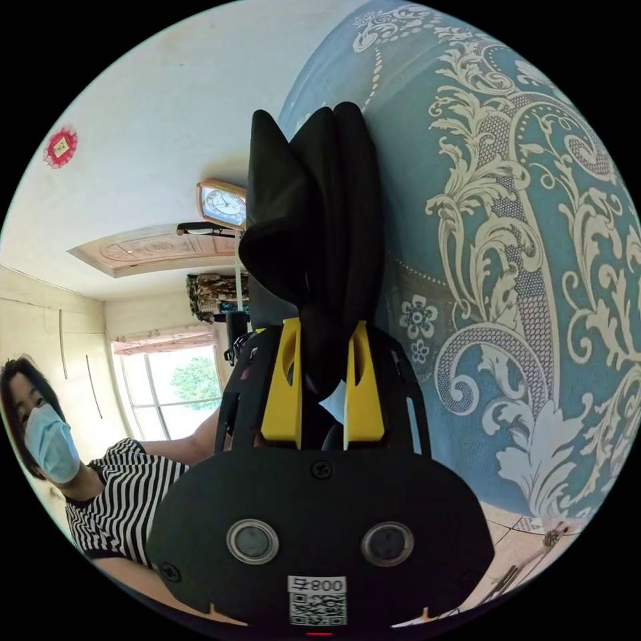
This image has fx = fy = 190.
**Question:** Tell me the distance from the camera to point 161,314. Answer in metres.
**Answer:** 2.18 m

**Question:** How far from point 424,170 is point 454,328, in metres?
**Answer:** 0.12 m

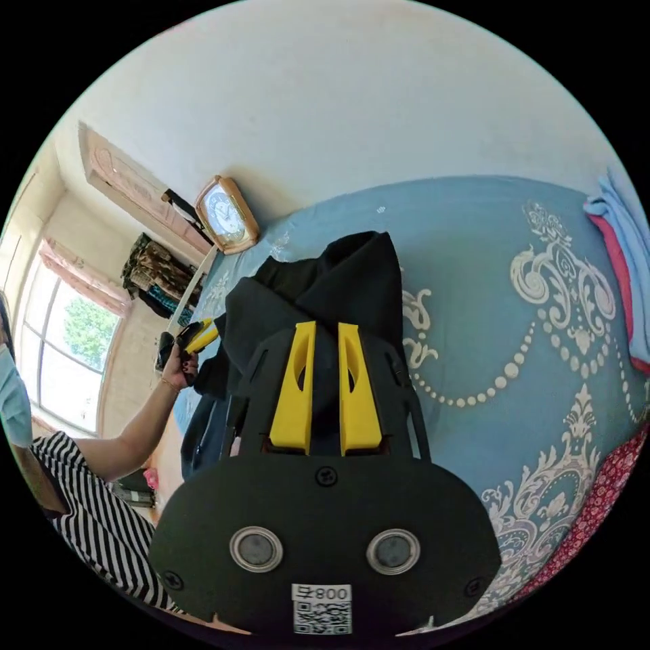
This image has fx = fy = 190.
**Question:** Tell me the distance from the camera to point 462,403. Answer in metres.
**Answer:** 0.17 m

**Question:** How far from point 476,310 is point 200,449, in metres?
**Answer:** 0.64 m

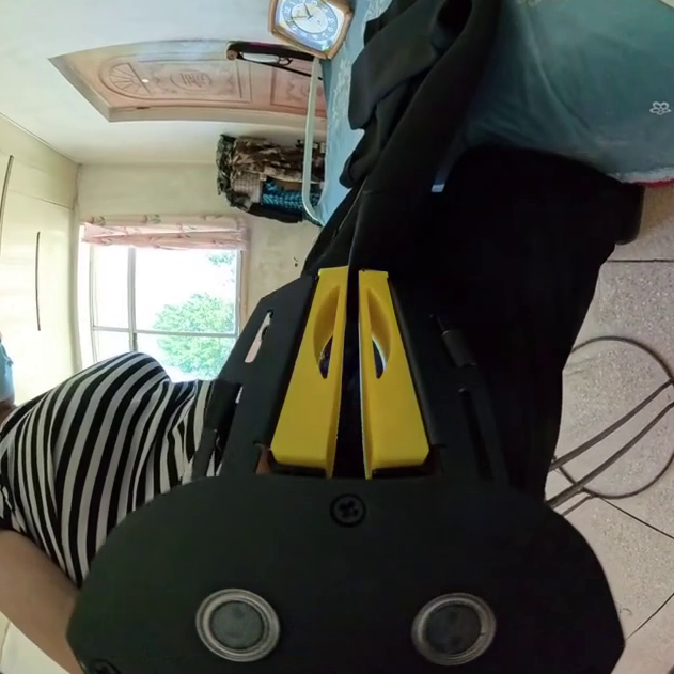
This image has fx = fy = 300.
**Question:** Tell me the distance from the camera to point 208,307. Answer in metres.
**Answer:** 3.04 m

**Question:** How far from point 592,367 is point 547,113, in metres?
**Answer:** 0.62 m

